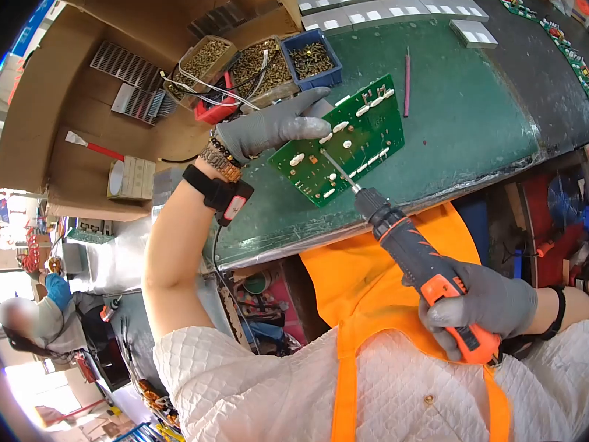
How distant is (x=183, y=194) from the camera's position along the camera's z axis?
0.242 metres

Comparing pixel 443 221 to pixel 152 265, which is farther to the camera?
pixel 443 221

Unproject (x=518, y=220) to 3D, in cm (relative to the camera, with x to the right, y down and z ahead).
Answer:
(118.4, 1.3, 75.7)

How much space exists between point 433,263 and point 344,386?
5.79 inches

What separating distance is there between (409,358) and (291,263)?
0.686 meters

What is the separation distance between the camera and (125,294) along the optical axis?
0.598 meters

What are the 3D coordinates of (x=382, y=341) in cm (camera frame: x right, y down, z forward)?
(9.6, 13.8, 21.7)

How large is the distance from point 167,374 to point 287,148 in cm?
29.2

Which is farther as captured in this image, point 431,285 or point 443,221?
point 443,221

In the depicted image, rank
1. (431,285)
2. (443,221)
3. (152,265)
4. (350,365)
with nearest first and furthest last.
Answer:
(431,285) → (350,365) → (152,265) → (443,221)

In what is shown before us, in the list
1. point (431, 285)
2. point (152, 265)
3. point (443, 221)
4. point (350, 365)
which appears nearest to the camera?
point (431, 285)

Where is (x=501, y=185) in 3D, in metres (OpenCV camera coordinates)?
(1.113, -0.184, 0.824)

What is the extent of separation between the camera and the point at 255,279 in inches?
27.04

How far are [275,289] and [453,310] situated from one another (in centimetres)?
75.8

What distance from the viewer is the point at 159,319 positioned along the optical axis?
224 millimetres

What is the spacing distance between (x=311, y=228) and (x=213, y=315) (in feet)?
1.043

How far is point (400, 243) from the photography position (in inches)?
7.71

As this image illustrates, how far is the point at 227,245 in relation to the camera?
454 millimetres

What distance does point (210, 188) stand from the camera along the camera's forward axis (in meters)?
0.256

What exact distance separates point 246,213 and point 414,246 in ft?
1.077

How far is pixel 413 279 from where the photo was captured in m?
0.187

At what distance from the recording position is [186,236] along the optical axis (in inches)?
9.57
